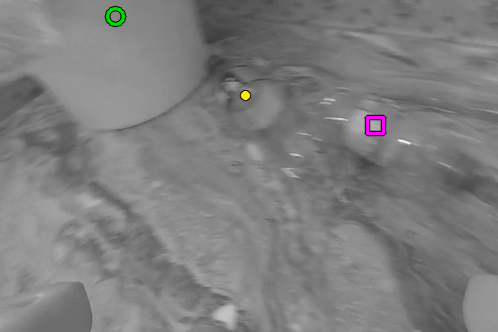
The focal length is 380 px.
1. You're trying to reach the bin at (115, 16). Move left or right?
The bin at (115, 16) lies to the gripper's left.
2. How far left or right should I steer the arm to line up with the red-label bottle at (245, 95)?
The lateral shift required before the jaws line up with the red-label bottle at (245, 95) is 0.028 m to the left.
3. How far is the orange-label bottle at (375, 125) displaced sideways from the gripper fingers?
The horizontal offset in the image from the tool tip to the orange-label bottle at (375, 125) is 0.091 m to the right.
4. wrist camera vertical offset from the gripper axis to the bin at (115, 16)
According to the wrist camera, the bin at (115, 16) sits relative to the claw's center line at 0.031 m up.
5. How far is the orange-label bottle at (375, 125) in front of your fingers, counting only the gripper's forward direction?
Counting only the direction the gripper points, the orange-label bottle at (375, 125) is ahead of the jaw tips by 0.246 m.
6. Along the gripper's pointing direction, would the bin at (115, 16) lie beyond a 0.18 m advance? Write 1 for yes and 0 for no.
1
